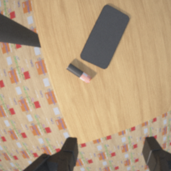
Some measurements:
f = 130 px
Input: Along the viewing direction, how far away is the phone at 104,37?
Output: 31.5 centimetres
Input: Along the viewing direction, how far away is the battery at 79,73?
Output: 32.1 centimetres
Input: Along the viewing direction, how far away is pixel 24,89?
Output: 120.8 centimetres
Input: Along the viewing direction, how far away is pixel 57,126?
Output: 133.3 centimetres
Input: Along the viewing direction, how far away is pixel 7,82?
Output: 117.4 centimetres
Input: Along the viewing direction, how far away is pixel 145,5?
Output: 31.0 centimetres
